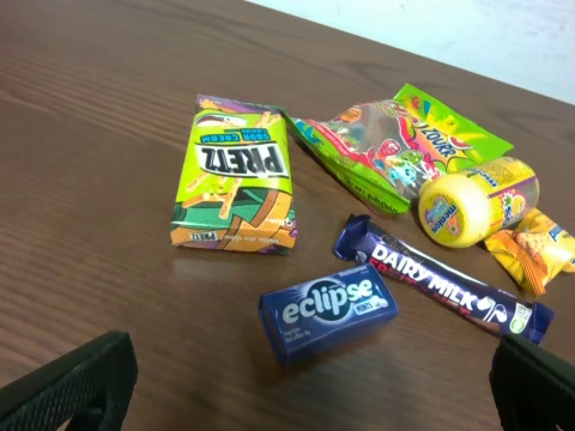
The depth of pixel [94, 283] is 9.3 inches.
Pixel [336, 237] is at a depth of 11.5 inches.
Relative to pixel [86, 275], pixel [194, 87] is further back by 6.0 inches.
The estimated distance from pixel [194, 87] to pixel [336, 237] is 8.5 inches.
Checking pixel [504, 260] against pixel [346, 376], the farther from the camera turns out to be pixel [504, 260].
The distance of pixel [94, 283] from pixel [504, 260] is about 11.2 inches.
